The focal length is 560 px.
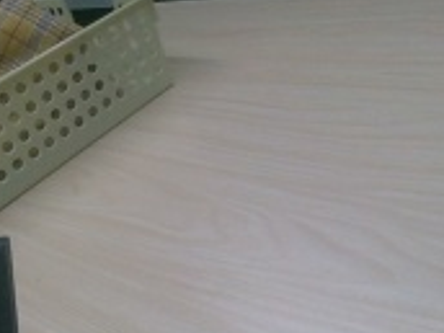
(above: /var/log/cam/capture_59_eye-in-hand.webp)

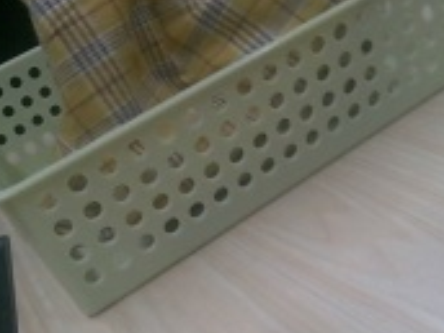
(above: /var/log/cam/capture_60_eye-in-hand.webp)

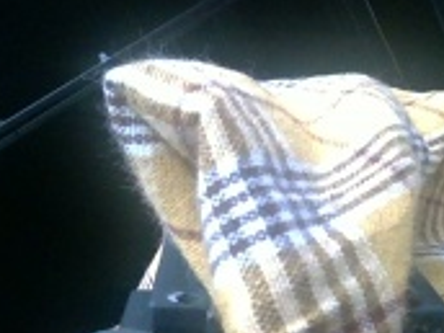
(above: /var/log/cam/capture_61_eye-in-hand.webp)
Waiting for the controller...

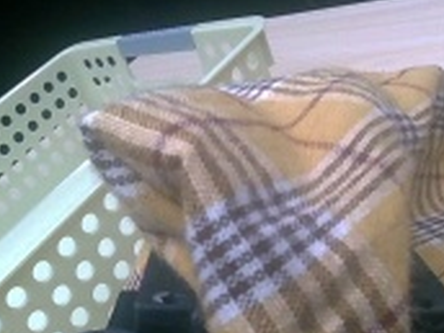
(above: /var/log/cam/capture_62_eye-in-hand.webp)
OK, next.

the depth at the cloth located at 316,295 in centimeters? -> 6.6
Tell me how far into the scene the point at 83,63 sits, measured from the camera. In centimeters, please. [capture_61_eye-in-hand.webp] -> 109.6
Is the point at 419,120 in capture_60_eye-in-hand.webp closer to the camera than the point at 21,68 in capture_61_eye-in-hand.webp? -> yes
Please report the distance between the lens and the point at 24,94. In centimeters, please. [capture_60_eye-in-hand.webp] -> 41.3
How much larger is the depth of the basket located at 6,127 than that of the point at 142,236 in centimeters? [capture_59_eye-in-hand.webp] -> 7.4
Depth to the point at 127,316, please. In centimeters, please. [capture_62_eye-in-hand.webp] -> 8.1
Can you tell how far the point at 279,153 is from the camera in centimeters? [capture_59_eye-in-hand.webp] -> 35.9
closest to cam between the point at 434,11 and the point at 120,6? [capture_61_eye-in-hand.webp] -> point at 120,6
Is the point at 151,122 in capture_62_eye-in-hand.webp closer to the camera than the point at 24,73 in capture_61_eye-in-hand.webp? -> yes
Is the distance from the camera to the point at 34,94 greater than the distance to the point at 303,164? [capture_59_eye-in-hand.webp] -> yes
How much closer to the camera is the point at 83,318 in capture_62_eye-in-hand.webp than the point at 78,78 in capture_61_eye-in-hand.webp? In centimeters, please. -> 80.7
